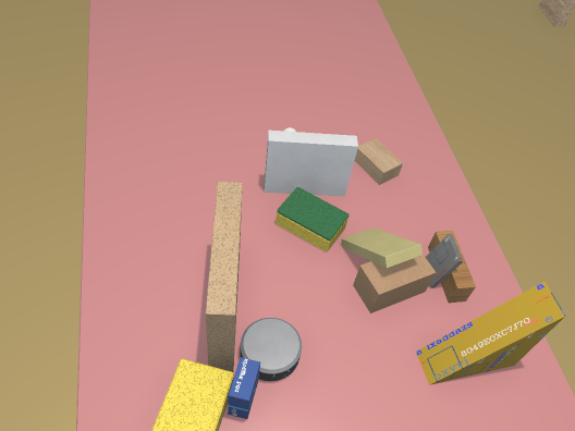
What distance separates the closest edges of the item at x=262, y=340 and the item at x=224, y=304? 7 mm
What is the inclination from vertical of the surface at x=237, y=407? 0 degrees
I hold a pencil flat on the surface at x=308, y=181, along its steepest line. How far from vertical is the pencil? 0 degrees
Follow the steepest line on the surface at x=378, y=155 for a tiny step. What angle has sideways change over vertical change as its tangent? 90 degrees
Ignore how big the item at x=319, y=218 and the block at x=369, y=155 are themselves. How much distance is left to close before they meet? 125 mm
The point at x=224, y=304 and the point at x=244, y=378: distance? 110 mm
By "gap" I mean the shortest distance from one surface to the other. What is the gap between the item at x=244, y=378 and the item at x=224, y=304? 11 mm
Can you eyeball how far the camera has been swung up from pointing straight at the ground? 40 degrees
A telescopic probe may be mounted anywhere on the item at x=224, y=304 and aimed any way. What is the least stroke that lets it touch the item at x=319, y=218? 83 mm
